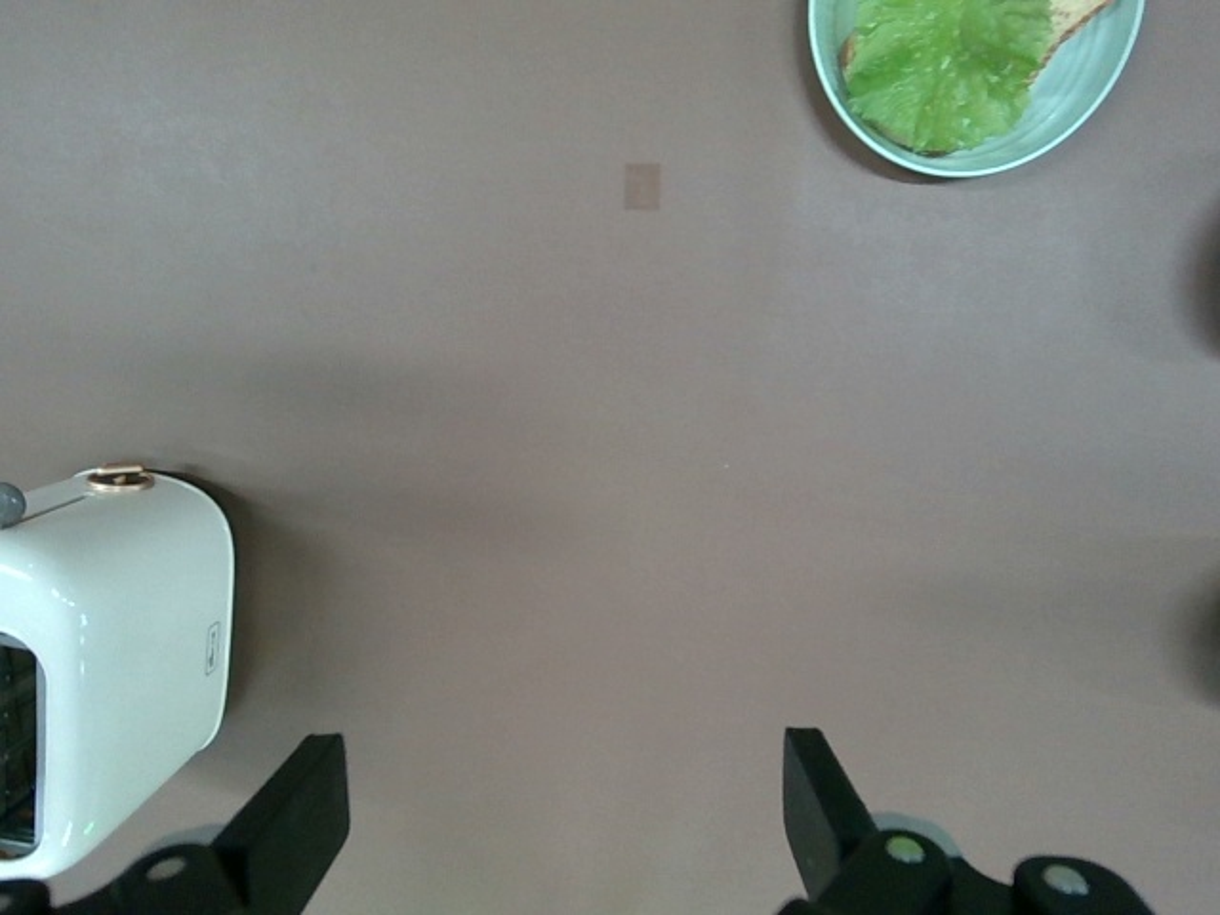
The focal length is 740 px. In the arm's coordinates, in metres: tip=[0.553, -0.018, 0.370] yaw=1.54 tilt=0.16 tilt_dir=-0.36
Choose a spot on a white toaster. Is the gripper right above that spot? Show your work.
White toaster: at (117, 557)
Going straight down, the gripper lands at: (628, 425)
Offset right in the picture ≈ -0.311 m
Offset up in the picture ≈ -0.057 m
Picture right, in the arm's axes = (cos(yaw), sin(yaw)) = (cos(1.54), sin(1.54)) = (0.031, 1.000)
Picture up, in the arm's axes = (-sin(yaw), cos(yaw)) = (-1.000, 0.031)
Move = offset right × picture right + offset up × picture up = -0.311 × (0.031, 1.000) + (-0.057) × (-1.000, 0.031) = (0.047, -0.313) m
Target = tip + move = (0.553, -0.018) + (0.047, -0.313) = (0.600, -0.331) m
Length of the move = √(0.047² + (-0.313)²) = 0.317 m
Lined up (within 0.02 m)? 0.317 ≥ 0.02, so no
